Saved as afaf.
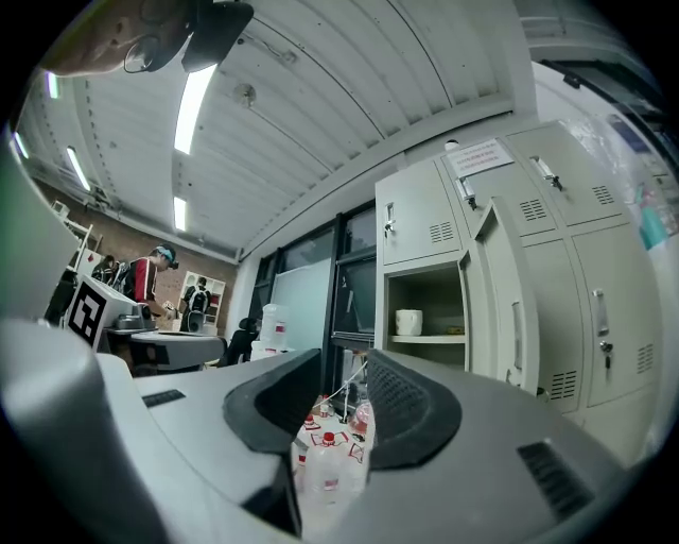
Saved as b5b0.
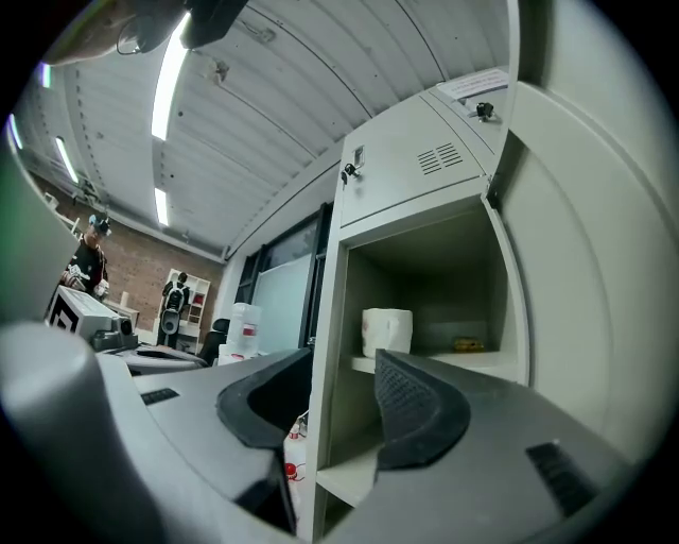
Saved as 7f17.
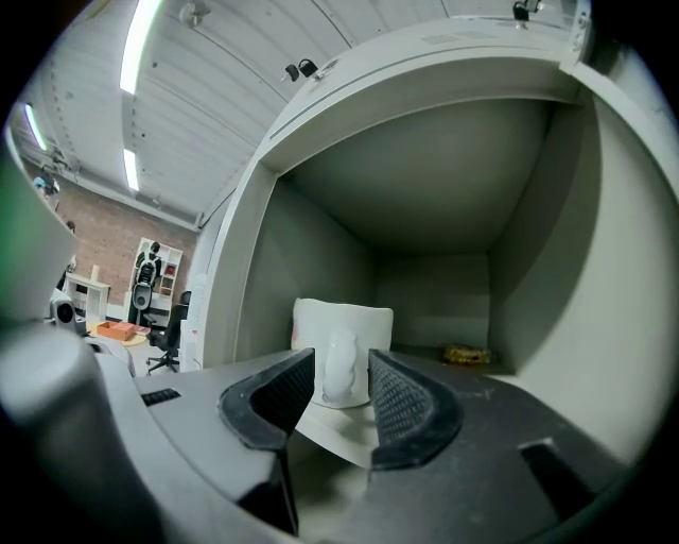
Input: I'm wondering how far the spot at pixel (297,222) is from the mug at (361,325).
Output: 0.5 ft
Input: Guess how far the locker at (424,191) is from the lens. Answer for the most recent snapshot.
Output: 0.6 ft
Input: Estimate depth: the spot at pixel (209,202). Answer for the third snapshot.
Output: 8.8 ft
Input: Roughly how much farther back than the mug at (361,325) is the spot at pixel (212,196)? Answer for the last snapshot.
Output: 7.7 ft
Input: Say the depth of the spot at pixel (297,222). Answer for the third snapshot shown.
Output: 0.7 ft
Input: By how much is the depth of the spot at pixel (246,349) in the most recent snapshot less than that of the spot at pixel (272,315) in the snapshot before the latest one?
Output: 6.1 ft
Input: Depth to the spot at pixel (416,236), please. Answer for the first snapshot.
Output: 1.7 ft
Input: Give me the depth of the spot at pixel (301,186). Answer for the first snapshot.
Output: 6.8 ft
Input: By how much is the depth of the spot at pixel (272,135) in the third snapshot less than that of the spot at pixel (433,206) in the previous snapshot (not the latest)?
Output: 0.2 ft
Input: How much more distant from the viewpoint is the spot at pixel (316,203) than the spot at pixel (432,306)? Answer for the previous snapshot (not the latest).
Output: 4.6 ft
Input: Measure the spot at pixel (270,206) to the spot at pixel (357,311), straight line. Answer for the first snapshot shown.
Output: 7.3 ft
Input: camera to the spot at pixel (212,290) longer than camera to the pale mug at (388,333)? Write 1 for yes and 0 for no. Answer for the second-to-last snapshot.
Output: 1
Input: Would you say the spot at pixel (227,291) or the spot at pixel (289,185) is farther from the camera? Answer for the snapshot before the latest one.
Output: The spot at pixel (227,291)
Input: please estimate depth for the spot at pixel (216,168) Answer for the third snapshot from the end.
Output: 5.4 ft
